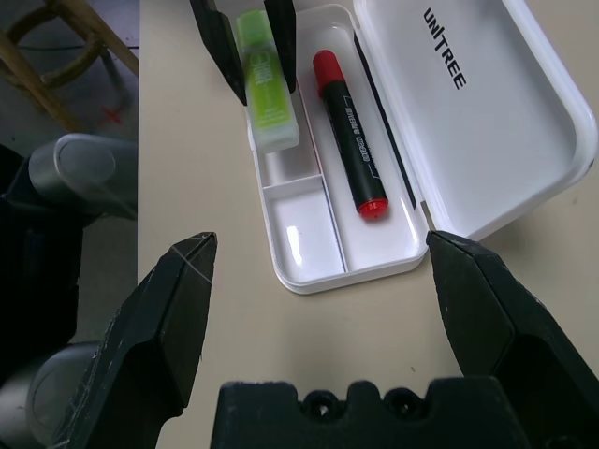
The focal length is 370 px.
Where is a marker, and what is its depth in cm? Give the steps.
Location: (367, 189)
Endpoints: (336, 139), (362, 130)
Size in the image = sqrt((362 - 336)^2 + (139 - 130)^2) = 28 px
Actual size ≈ 1.6 cm
Distance = focal length * actual size / size in the image = 370 * 1.6 / 28 = 21.1 cm
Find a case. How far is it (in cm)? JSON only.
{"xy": [479, 125], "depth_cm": 16.7}
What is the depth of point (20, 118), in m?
1.280
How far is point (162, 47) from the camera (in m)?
0.289
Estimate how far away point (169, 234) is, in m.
0.227
